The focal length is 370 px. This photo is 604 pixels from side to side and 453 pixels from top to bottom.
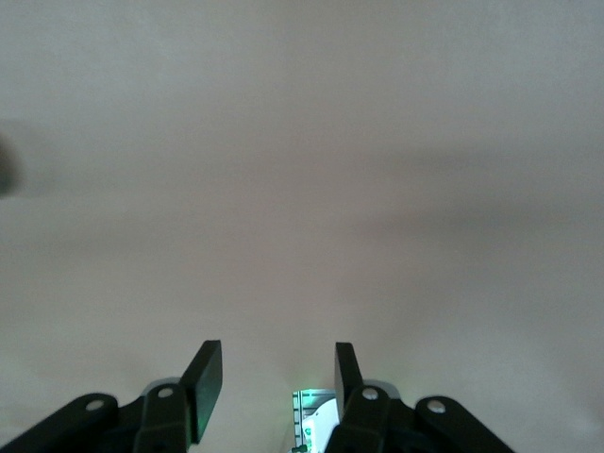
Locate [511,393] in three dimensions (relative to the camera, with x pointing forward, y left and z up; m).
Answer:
(0.746, -0.426, -0.341)

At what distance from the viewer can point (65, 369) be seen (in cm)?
70.7

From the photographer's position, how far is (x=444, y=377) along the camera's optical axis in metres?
0.728

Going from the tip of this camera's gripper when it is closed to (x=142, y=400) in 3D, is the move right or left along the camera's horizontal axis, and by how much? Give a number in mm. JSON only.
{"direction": "left", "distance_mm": 40}

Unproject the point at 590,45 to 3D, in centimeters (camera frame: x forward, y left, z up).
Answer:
(51.0, -40.2, 25.6)

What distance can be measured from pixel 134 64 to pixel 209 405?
1.694 ft

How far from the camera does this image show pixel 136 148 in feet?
1.817

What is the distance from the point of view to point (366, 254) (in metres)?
0.625

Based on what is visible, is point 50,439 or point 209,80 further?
point 209,80

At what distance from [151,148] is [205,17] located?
0.662 ft

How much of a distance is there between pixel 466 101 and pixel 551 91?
0.125m

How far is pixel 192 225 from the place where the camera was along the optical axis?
0.601m

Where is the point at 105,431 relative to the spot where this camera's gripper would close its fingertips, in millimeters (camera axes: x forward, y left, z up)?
(-61, 46, 2)

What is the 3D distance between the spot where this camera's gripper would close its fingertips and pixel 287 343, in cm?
55.2

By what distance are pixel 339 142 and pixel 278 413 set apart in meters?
0.568

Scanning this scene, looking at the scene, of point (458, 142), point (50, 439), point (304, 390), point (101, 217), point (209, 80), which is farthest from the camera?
point (304, 390)

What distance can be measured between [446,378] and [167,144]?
678 mm

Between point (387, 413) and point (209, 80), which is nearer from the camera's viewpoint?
point (387, 413)

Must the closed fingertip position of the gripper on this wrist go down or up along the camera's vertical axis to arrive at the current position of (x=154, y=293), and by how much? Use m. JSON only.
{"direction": "down", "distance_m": 0.056}

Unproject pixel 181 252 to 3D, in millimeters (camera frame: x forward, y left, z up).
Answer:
(619, 208, -42)

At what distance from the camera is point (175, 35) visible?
49.8 cm

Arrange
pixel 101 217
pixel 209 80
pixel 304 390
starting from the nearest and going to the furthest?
pixel 209 80
pixel 101 217
pixel 304 390

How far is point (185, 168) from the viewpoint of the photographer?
56.6cm

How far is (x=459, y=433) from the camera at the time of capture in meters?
0.095

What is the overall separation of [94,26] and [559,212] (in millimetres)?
759

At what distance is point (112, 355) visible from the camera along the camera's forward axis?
0.697 m

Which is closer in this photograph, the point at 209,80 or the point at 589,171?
the point at 209,80
